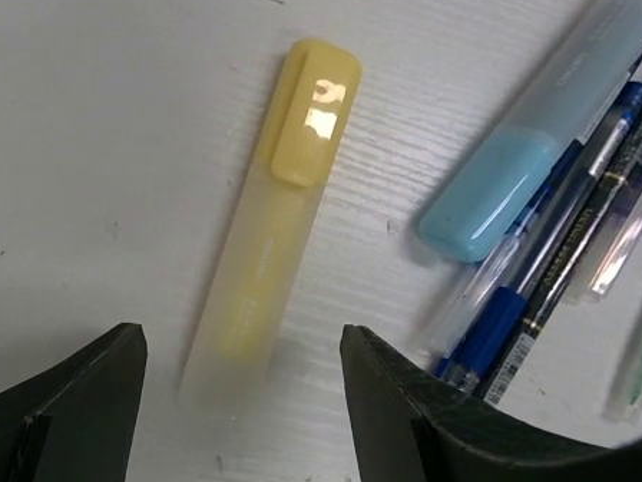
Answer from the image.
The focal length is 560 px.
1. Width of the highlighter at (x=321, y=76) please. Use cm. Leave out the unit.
2.3
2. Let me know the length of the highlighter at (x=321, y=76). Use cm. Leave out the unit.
11.6
